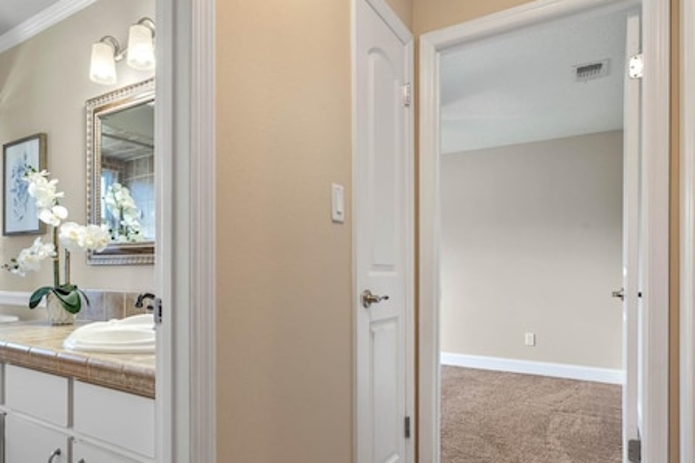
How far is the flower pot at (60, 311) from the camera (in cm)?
203.1
